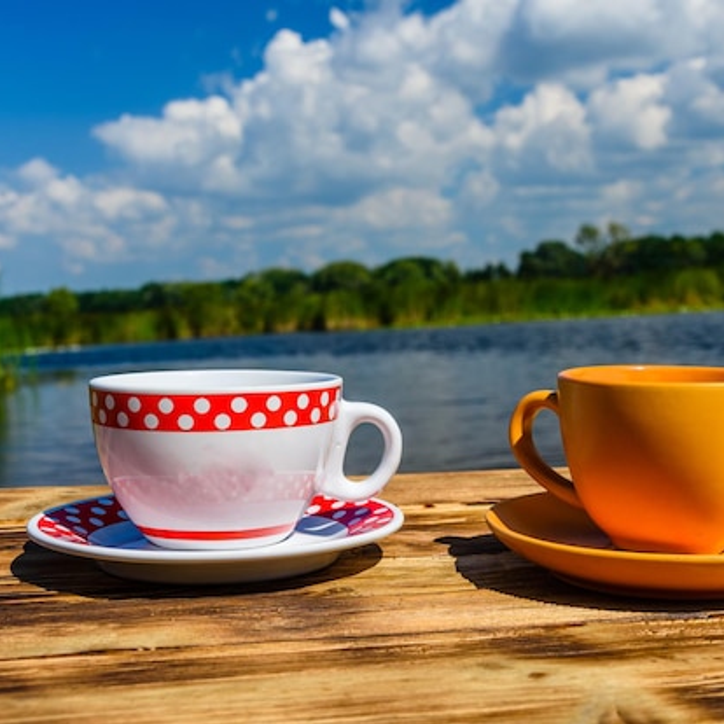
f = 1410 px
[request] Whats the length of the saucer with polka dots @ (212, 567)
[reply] 15.3 cm.
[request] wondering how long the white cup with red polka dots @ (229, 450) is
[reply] 12.2 cm.
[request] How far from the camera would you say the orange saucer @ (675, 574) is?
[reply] 52.9 cm.
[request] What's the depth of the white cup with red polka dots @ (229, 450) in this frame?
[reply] 56.3 cm.
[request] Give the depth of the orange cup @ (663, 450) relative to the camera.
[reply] 55.4 cm.
